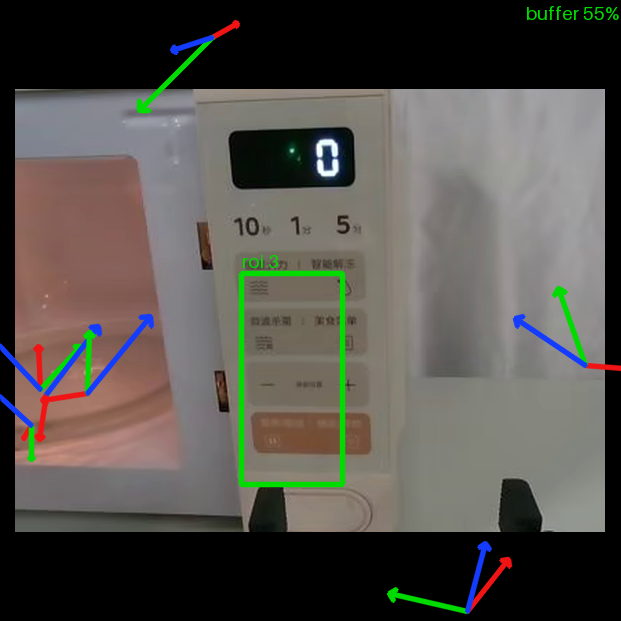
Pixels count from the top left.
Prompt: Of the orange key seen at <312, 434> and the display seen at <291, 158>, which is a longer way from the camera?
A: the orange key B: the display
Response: A: the orange key

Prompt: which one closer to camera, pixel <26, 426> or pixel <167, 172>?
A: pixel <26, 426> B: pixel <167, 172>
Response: B: pixel <167, 172>

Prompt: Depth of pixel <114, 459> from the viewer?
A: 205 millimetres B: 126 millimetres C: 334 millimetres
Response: C: 334 millimetres

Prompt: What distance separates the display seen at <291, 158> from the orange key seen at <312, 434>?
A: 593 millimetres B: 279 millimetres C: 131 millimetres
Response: C: 131 millimetres

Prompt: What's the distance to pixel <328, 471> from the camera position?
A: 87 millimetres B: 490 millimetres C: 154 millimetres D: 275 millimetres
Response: D: 275 millimetres

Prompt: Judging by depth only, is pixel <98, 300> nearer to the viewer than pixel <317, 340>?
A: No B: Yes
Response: A: No

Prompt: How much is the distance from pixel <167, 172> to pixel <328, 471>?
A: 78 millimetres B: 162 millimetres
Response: B: 162 millimetres

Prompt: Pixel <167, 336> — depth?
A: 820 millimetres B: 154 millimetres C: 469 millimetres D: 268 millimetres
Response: D: 268 millimetres

